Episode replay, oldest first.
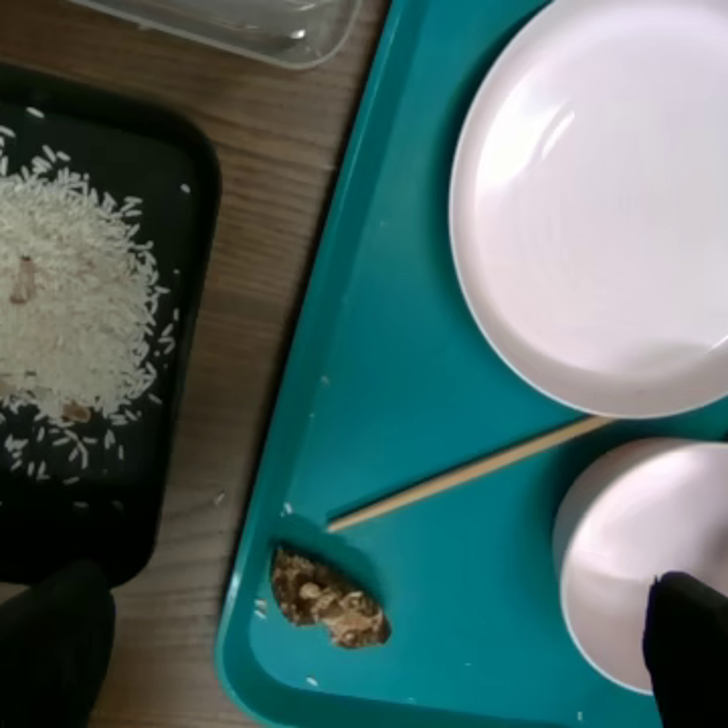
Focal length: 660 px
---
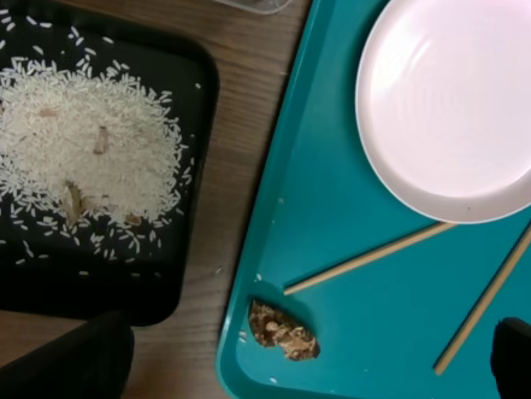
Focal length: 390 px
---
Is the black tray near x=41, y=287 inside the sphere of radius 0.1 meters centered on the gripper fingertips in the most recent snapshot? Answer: No
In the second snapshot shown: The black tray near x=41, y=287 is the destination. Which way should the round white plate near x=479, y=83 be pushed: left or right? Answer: left
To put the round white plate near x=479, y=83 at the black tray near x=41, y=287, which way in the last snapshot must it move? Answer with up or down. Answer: down
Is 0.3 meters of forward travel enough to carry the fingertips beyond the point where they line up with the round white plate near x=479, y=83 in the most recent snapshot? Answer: Yes
